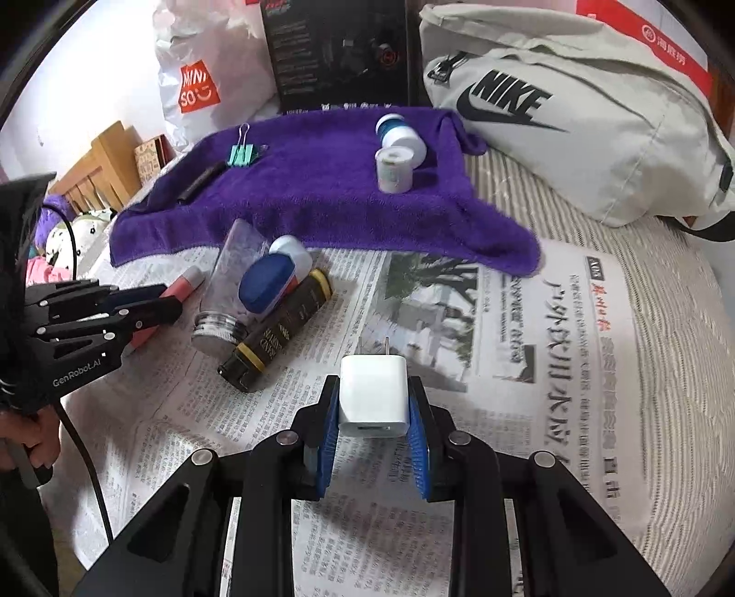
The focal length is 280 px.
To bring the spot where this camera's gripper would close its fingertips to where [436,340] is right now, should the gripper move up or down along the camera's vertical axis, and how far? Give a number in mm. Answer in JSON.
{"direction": "up", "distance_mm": 22}

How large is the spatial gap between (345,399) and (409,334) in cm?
5.9

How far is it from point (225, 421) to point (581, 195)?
0.321m

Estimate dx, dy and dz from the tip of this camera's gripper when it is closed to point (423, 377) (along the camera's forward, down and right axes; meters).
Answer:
(0.005, -0.005, 0.023)

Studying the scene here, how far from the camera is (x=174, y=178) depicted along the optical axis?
0.253 meters

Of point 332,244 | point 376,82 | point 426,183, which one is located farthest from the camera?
point 376,82

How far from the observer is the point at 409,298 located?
160 mm

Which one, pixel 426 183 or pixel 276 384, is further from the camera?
pixel 426 183

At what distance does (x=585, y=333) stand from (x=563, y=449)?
0.228 feet

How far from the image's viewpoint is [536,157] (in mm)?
209

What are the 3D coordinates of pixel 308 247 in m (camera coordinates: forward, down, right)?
(0.189, -0.045, -0.045)

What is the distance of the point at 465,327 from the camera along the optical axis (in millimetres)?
147

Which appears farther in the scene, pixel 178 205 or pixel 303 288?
pixel 178 205

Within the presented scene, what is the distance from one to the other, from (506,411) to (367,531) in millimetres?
83

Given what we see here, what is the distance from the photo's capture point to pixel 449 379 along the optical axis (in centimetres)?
13.2

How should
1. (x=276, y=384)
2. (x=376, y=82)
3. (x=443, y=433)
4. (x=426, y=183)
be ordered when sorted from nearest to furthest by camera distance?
(x=443, y=433) < (x=276, y=384) < (x=426, y=183) < (x=376, y=82)

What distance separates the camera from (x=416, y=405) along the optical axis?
0.304 ft

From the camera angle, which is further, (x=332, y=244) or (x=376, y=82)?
(x=376, y=82)

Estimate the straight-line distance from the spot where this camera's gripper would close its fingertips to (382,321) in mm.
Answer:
40

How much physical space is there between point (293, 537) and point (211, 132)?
0.518 meters

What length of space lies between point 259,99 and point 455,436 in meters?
0.497

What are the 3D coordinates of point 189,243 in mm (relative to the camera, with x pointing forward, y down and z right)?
(201, -60, -159)

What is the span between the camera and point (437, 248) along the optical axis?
0.171 metres

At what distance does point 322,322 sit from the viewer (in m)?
0.157

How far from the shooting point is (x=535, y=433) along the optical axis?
11.0 cm

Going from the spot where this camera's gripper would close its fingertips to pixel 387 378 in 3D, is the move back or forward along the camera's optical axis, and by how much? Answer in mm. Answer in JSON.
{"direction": "back", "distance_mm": 25}

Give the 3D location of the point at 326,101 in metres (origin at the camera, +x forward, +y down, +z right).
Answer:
(0.336, -0.319, -0.071)
